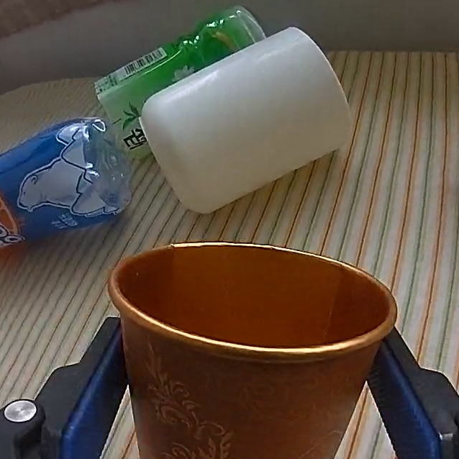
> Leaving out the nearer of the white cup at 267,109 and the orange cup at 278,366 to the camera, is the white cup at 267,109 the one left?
yes
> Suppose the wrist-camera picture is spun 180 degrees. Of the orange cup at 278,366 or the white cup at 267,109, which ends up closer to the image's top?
the orange cup
